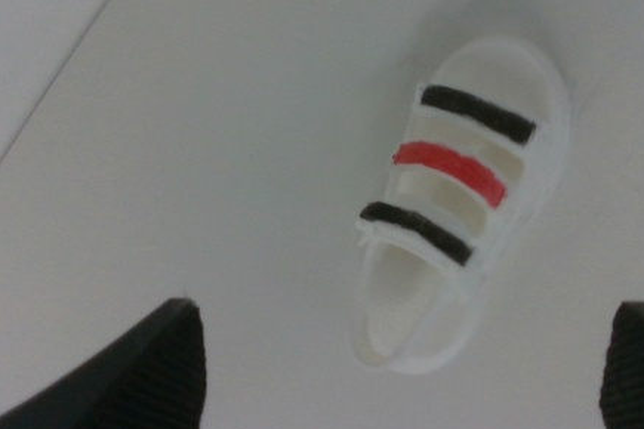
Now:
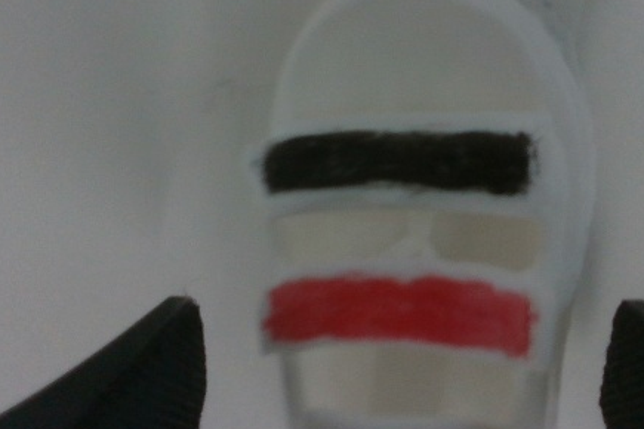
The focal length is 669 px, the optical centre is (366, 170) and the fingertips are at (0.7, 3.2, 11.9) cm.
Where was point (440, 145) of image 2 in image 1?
[499, 112]
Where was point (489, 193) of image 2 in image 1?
[509, 138]
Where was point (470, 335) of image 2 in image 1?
[476, 187]
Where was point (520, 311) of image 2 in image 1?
[500, 189]
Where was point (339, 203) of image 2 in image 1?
[448, 115]
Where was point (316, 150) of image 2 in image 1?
[448, 94]
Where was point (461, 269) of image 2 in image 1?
[485, 162]
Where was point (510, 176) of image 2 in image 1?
[521, 136]
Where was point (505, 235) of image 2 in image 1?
[510, 159]
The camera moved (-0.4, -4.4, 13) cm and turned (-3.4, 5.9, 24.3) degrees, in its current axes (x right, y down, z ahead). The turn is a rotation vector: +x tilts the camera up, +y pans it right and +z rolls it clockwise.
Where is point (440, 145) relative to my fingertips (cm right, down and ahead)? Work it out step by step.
In image 1: (499, 112)
Lens distortion: small
With the camera's turn undone = (499, 112) rotated by (3.4, -5.9, -24.3) degrees = (388, 39)
Parallax in y = 39 − 145 = -106 px
Pixels from centre = 39 − 170 = -131 px
Depth = (focal length × move down − pixels from centre × move ahead) ÷ parallax = (669 × (-4.4) − (-131) × 13) ÷ (-106) = (-2943.6 − (-1703)) ÷ (-106) = -1240.6 ÷ (-106) = 11.7 cm
Right of the camera = (x − centre x) × depth ÷ focal length = (440 − 366) × 11.7 ÷ 669 = 1.3 cm
Down from the camera = (y − centre y) × depth ÷ focal length = (145 − 170) × 11.7 ÷ 669 = -0.4 cm
Offset = (right, down, depth) − fingertips = (1.3, -0.4, 11.7) − (0.7, 3.2, 11.9) = (0.6, -3.6, -0.2) cm
Between the fingers? no
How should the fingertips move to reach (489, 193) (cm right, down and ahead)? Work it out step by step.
In image 1: (509, 138)
Lens distortion: small
With the camera's turn undone = (509, 138) rotated by (3.4, -5.9, -24.3) degrees = (407, 59)
Parallax in y = 59 − 193 = -134 px
Pixels from centre = 59 − 170 = -111 px
Depth = (focal length × move down − pixels from centre × move ahead) ÷ parallax = (669 × (-4.4) − (-111) × 13) ÷ (-134) = (-2943.6 − (-1443)) ÷ (-134) = -1500.6 ÷ (-134) = 11.2 cm
Right of the camera = (x − centre x) × depth ÷ focal length = (489 − 366) × 11.2 ÷ 669 = 2.1 cm
Down from the camera = (y − centre y) × depth ÷ focal length = (193 − 170) × 11.2 ÷ 669 = 0.4 cm
Offset = (right, down, depth) − fingertips = (2.1, 0.4, 11.2) − (0.7, 3.2, 11.9) = (1.4, -2.8, -0.7) cm
Between the fingers? no
